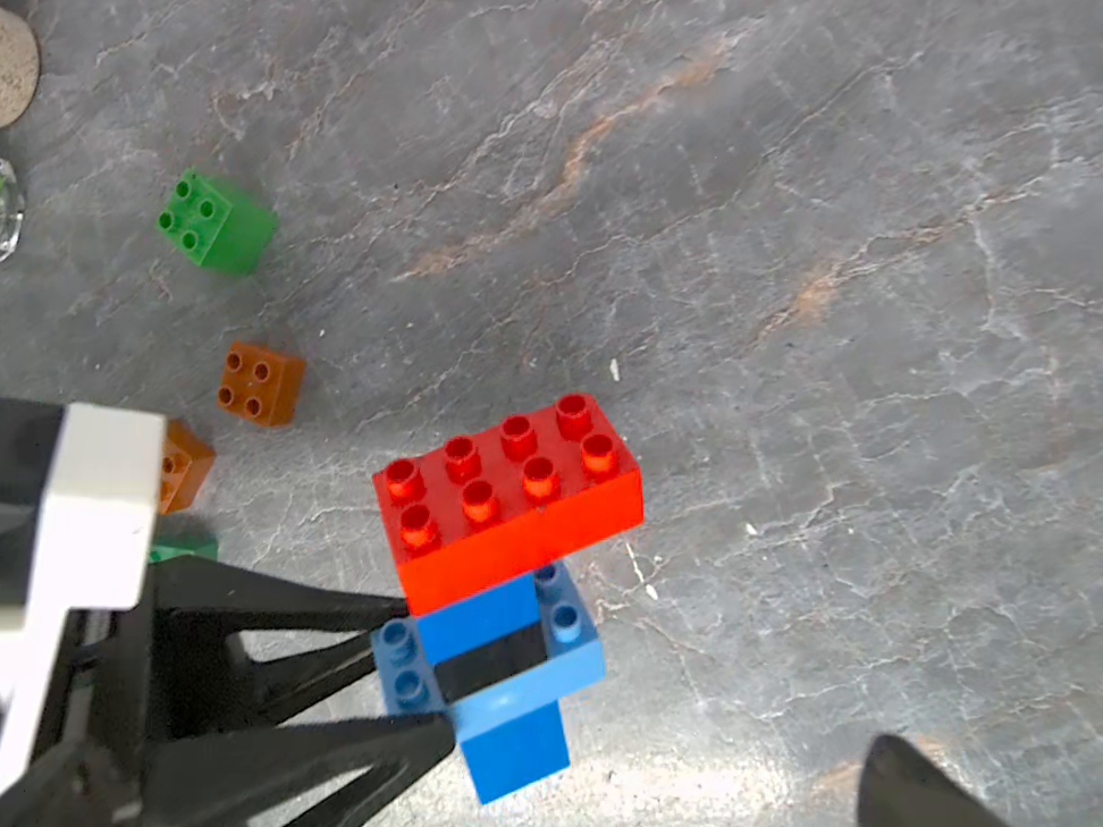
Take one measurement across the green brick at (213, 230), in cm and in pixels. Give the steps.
Actual span ≈ 3.7 cm
Opposite edges: (196, 265), (234, 189)
Apparent span = √((234 - 196)² + (265 - 189)²) = 85 px
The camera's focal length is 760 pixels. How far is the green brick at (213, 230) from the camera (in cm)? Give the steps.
Distance from the camera = focal length × actual span / apparent span = 760 × 3.7 / 85 = 33.1 cm
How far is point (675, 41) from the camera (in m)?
0.328
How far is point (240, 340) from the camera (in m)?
0.388
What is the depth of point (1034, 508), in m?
0.286
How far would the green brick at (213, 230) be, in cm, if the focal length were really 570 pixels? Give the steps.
Distance from the camera = focal length × actual span / apparent span = 570 × 3.7 / 85 = 24.8 cm
